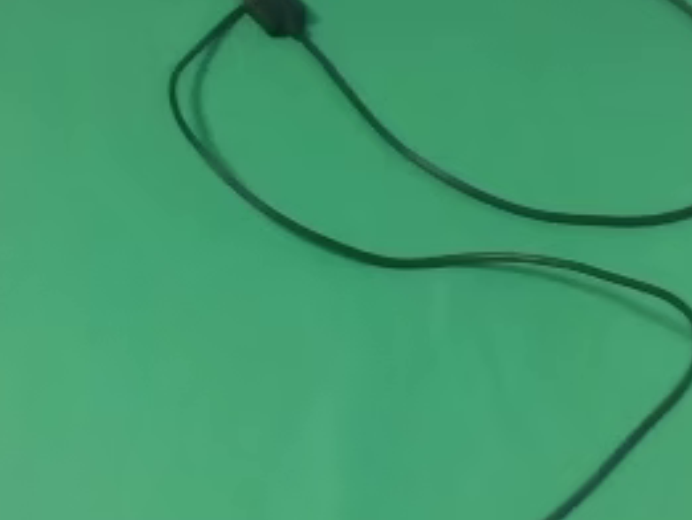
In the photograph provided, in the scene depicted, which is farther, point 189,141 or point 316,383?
point 189,141

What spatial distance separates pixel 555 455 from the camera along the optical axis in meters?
0.41

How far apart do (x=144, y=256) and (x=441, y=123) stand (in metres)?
0.10

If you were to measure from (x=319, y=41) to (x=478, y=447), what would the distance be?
0.535ft

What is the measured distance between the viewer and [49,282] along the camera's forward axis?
458 mm

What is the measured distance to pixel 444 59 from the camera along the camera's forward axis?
1.655ft

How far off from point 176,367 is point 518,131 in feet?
0.42

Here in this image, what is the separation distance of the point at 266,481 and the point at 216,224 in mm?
91

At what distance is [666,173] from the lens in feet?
1.53

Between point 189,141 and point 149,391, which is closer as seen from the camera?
point 149,391

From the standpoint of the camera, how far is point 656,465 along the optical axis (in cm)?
40.5

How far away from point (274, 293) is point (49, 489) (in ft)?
0.28

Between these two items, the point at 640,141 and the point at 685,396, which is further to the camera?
the point at 640,141

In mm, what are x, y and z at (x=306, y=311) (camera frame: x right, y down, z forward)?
(-11, 14, 444)

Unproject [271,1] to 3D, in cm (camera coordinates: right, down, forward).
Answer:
(-2.4, -8.4, 51.6)

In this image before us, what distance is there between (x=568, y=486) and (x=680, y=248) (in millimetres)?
84

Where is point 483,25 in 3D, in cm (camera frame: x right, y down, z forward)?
(4.4, -7.5, 51.4)

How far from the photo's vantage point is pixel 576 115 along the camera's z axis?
0.48 meters

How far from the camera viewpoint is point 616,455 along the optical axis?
0.41 meters

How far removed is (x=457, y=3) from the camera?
1.711 feet

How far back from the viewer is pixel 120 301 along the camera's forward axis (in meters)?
0.45
